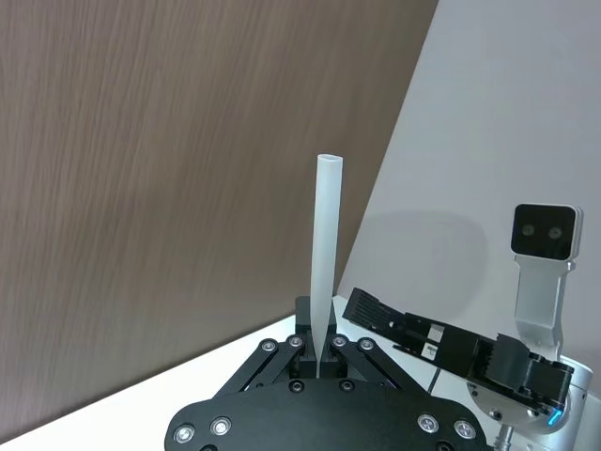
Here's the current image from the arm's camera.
1. Give me the depth of the surface at (290, 85). Measure in mm. Format: JSON
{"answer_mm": 432}
2. Looking at this photo, is the surface at (88, 62) or the surface at (269, 55) farther from where the picture was taken? Format: JSON
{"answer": "surface at (269, 55)"}
3. Can you tell if the surface at (140, 62) is closer to the camera than the surface at (235, 242)? Format: JSON
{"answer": true}
4. What's the depth of the surface at (69, 226) in this frame? Measure in mm. Format: JSON
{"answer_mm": 283}
